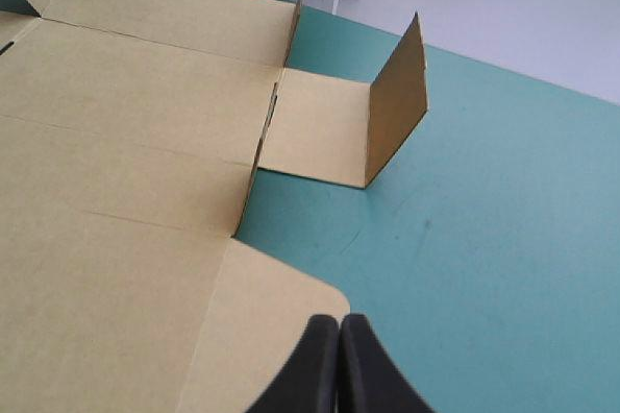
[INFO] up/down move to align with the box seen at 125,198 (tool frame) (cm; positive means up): -6.2
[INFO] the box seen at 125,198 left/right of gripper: left
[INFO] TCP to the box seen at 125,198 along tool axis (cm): 29.2
